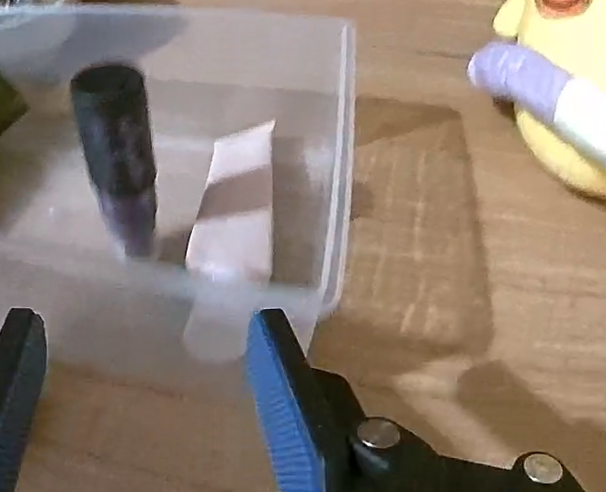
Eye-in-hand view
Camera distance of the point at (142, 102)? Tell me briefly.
From the viewpoint of this photo, the point at (142, 102) is 177 mm away.
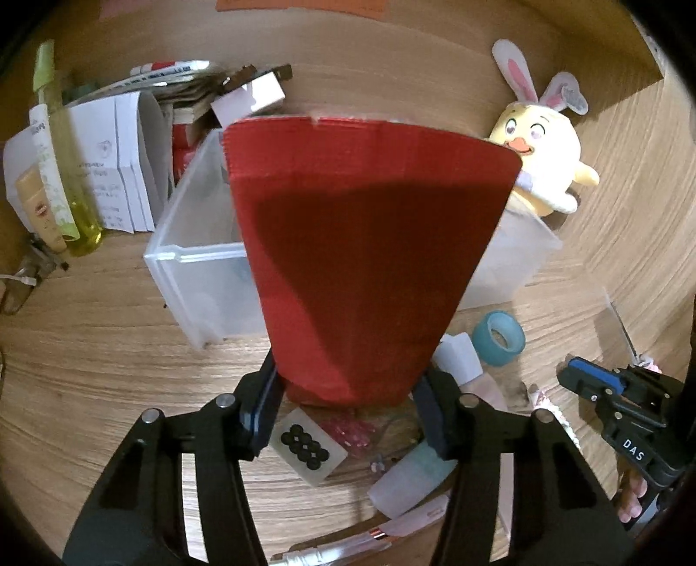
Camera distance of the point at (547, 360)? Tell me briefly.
From the viewpoint of this photo, the point at (547, 360) is 171 mm away.
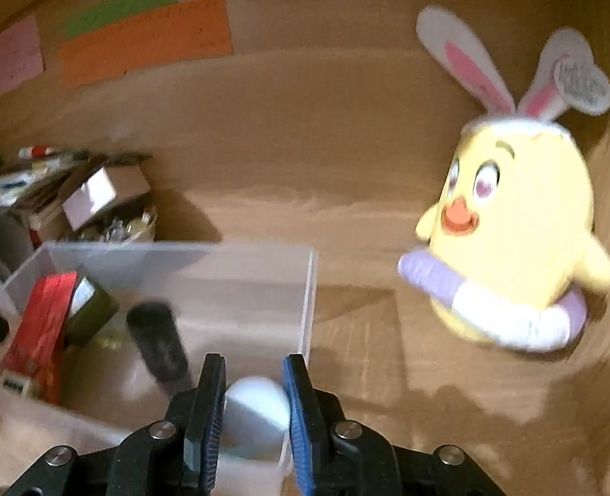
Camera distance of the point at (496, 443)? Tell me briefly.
From the viewpoint of this photo, the point at (496, 443) is 179 mm away.
